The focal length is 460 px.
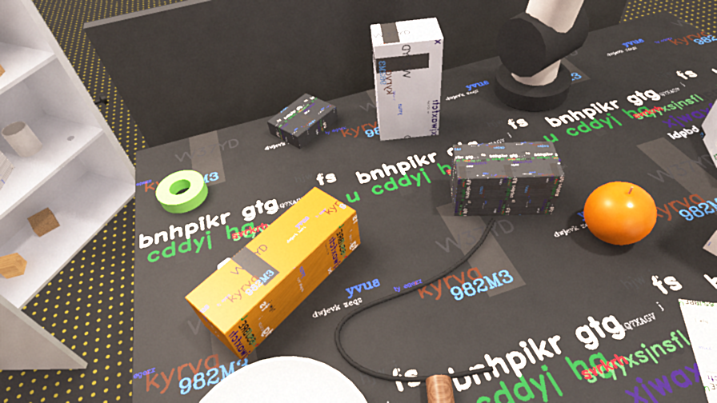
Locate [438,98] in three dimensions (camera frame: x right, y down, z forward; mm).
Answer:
(117, -151, 678)

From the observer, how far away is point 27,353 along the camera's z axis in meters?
1.136

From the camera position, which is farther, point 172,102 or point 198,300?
point 172,102

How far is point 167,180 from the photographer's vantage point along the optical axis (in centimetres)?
68.5

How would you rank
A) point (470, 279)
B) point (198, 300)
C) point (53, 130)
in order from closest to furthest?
1. point (198, 300)
2. point (470, 279)
3. point (53, 130)

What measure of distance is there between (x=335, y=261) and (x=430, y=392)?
0.191 m

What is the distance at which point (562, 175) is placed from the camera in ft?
1.811

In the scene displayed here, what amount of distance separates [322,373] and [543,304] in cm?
25.7

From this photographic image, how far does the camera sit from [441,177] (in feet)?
2.182

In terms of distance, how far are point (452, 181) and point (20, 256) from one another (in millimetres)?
1425

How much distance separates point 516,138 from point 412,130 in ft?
0.520

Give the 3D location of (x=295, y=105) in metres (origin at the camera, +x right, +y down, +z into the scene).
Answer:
(-0.104, -0.159, 0.768)

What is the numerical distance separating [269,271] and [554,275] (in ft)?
1.079

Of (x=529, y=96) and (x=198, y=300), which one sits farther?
(x=529, y=96)

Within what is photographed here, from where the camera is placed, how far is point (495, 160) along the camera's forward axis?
0.579 m

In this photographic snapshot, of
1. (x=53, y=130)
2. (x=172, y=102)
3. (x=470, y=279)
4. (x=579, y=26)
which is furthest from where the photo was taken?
(x=53, y=130)

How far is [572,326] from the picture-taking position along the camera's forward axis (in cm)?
49.9

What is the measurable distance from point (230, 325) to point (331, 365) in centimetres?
11.6

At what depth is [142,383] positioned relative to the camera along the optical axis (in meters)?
0.498

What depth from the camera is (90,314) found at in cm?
131.0

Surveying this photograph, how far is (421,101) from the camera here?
26.78 inches

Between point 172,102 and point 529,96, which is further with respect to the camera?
point 172,102

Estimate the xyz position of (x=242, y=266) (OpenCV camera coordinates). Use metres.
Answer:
(-0.128, 0.072, 0.510)
